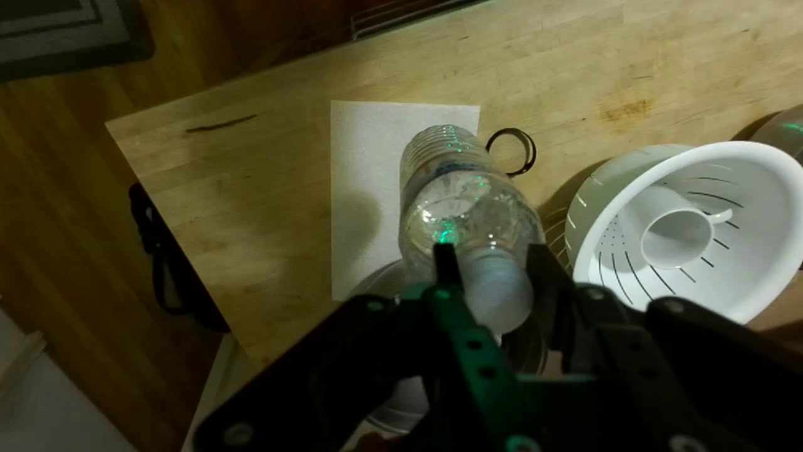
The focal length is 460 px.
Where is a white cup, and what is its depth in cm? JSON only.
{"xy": [670, 228], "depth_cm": 60.3}
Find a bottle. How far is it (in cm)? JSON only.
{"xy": [467, 211], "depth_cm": 19.3}
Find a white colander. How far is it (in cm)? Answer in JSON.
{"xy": [740, 176], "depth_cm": 52.2}
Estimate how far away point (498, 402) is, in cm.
7.8
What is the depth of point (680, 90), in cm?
56.5
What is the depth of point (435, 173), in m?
0.218
